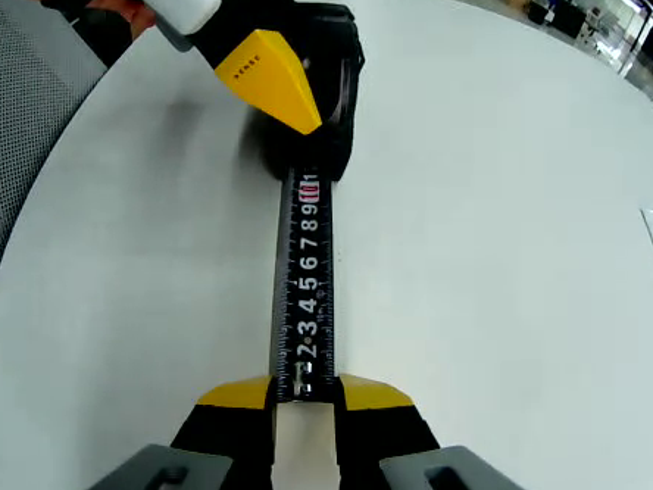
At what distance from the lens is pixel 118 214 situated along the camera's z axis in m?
0.16

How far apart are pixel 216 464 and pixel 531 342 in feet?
0.53

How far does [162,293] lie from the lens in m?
0.14

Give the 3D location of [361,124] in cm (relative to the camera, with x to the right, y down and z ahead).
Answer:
(2.5, -8.1, 20.0)

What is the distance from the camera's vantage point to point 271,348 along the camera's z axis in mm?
130

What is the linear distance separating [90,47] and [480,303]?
0.42 metres

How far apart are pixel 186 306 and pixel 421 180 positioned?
0.490ft

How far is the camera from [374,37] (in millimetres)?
270

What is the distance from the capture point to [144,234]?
0.15 metres

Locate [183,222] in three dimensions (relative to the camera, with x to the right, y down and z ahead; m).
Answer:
(-0.078, -0.012, 0.157)

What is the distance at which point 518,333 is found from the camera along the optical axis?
14.2cm

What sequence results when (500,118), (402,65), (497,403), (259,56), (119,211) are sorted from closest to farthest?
1. (259,56)
2. (497,403)
3. (119,211)
4. (500,118)
5. (402,65)

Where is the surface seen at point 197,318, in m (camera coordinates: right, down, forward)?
(-0.060, 0.035, 0.135)

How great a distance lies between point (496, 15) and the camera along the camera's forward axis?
1.263 feet

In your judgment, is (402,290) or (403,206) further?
(403,206)

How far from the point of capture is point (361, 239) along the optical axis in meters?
0.16

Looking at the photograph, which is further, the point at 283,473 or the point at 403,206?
the point at 403,206

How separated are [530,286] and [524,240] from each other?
3.0 cm

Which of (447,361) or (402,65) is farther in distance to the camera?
(402,65)

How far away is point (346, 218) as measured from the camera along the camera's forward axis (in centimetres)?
16.5

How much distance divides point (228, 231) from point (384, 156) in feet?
0.34

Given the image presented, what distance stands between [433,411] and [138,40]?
17.49 inches

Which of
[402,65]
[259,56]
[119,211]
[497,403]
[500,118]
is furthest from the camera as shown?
[402,65]
